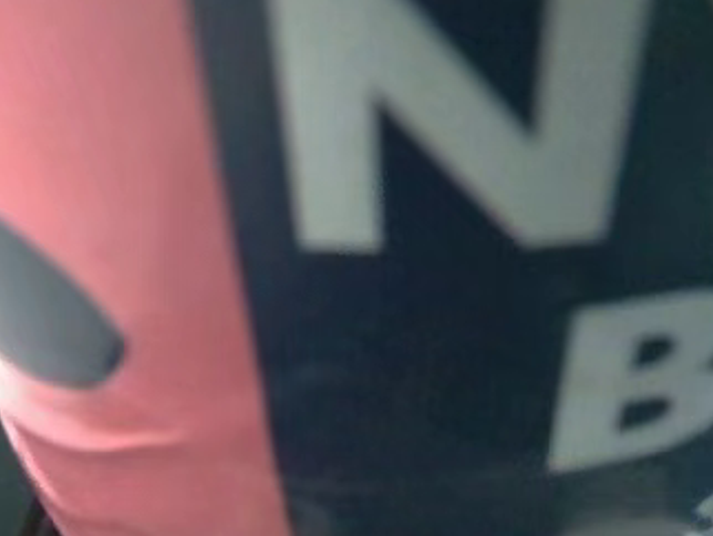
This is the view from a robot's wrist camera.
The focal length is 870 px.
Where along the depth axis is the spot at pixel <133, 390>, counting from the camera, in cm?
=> approximately 5.6 cm
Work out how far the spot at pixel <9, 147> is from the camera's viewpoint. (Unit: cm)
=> approximately 4.7 cm
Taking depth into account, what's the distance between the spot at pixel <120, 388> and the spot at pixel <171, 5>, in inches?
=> approximately 1.0 in
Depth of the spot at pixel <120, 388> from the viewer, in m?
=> approximately 0.056 m
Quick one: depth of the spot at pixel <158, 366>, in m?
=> approximately 0.055 m
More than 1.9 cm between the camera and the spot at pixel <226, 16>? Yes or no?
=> yes
